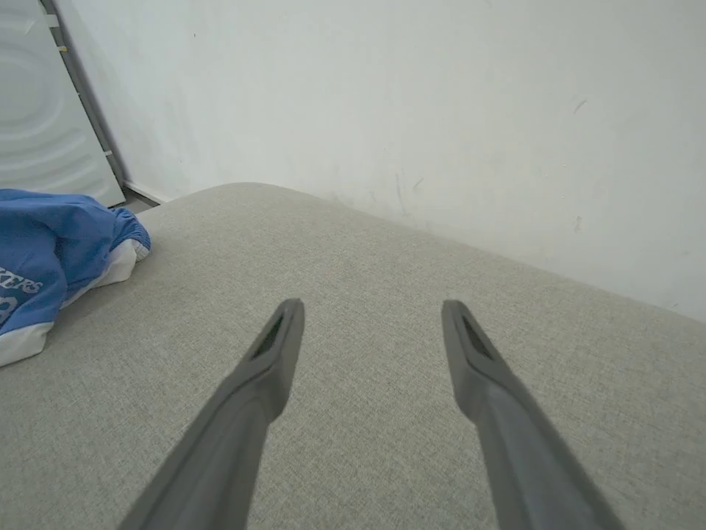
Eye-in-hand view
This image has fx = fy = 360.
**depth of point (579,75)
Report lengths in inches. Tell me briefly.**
The depth is 13.2 inches.

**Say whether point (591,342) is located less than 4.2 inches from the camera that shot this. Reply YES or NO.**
NO

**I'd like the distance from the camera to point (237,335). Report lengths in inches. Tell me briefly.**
10.5 inches from the camera.

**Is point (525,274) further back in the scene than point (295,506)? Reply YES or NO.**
YES

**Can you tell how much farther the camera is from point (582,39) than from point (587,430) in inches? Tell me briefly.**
I'd say 5.4 inches.

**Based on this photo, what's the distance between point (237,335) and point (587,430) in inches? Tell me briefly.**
approx 8.9 inches

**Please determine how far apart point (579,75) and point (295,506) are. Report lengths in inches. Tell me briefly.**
It comes to 16.6 inches.

